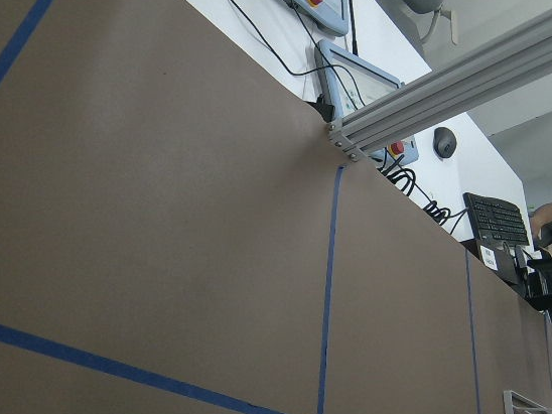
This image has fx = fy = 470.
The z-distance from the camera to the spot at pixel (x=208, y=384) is 0.404 m.
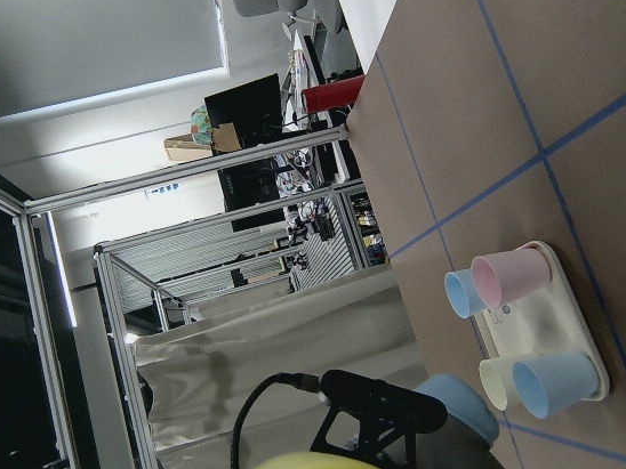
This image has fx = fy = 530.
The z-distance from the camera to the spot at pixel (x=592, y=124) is 0.582 m.
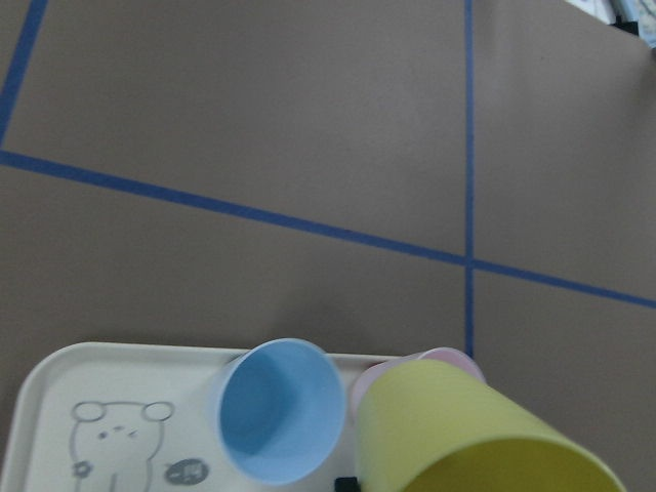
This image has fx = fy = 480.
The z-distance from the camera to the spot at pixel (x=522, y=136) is 0.544 m.
